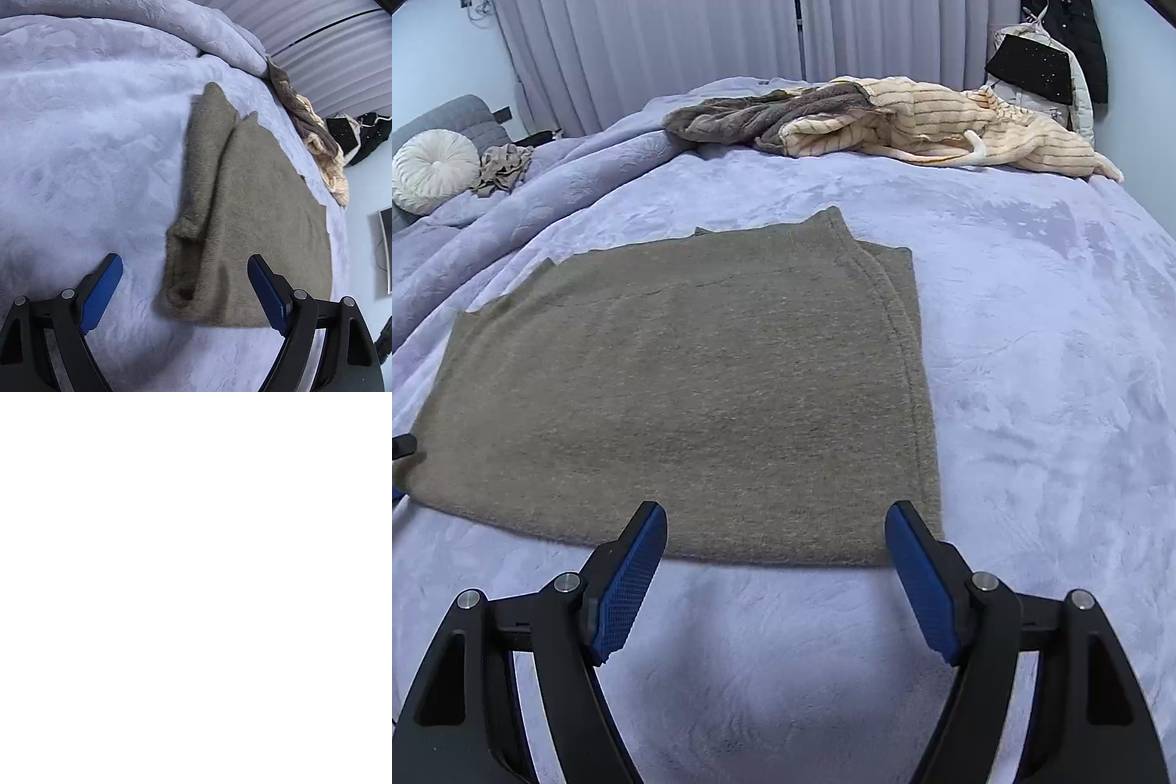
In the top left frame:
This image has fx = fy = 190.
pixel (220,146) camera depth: 0.17 m
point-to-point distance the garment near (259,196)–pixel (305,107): 0.52 m
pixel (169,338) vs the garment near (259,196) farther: the garment near (259,196)
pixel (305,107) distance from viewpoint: 0.49 m
